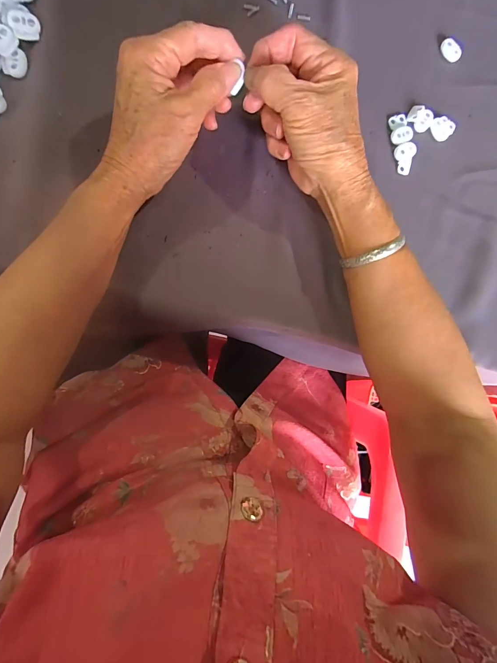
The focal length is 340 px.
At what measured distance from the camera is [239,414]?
307 millimetres

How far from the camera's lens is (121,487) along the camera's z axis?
255mm

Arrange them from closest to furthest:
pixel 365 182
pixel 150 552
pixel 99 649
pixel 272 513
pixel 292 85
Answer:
pixel 99 649 < pixel 150 552 < pixel 272 513 < pixel 292 85 < pixel 365 182

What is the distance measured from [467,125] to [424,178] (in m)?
0.075

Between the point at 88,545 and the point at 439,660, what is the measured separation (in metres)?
0.180

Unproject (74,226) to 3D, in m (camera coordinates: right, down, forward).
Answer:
(-0.121, -0.072, 0.233)

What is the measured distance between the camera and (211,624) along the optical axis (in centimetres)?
16.5

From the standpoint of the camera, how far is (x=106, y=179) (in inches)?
9.09

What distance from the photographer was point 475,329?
34.7 centimetres

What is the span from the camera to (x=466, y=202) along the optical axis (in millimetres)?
349

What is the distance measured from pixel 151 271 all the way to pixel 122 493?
179mm

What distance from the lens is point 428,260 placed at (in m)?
0.342

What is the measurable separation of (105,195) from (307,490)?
0.280 metres

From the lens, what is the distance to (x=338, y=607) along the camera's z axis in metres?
0.161

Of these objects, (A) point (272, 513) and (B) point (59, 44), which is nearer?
(A) point (272, 513)

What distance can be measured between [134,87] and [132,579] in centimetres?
28.0

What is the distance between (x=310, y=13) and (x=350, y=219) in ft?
0.705

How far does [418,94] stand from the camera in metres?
0.343

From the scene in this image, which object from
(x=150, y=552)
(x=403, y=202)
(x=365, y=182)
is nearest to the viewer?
(x=150, y=552)

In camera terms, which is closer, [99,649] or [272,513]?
[99,649]

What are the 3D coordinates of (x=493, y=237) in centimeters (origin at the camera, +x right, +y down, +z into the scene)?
(24.9, -9.6, 35.0)

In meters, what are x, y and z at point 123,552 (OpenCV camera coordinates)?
(-0.059, 0.104, 0.156)

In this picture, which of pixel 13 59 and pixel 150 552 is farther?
pixel 13 59
